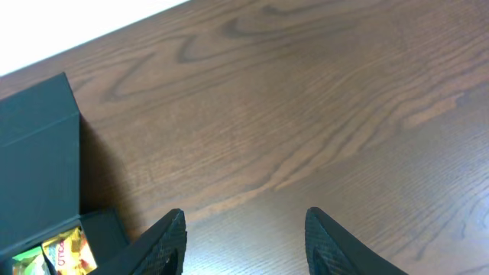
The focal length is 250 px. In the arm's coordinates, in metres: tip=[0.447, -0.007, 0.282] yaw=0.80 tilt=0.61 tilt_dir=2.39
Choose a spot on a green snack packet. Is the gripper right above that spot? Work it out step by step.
Green snack packet: pixel (29, 263)
Going straight down, the gripper lands at: (246, 192)
Error right in the image ≈ -0.297 m
Error up in the image ≈ -0.095 m
Image right, in the arm's axes = (cos(yaw), sin(yaw)) = (cos(0.80), sin(0.80)) = (0.697, 0.717)
Image up, in the arm's axes = (-sin(yaw), cos(yaw)) = (-0.717, 0.697)
Move = error right × image right + error up × image up = -0.297 × (0.697, 0.717) + (-0.095) × (-0.717, 0.697) = (-0.139, -0.279) m
Target = tip + move = (0.447, -0.007) + (-0.139, -0.279) = (0.308, -0.286) m
Distance to move = √((-0.139)² + (-0.279)²) = 0.312 m
Lined up (within 0.02 m)? 0.312 ≥ 0.02, so no
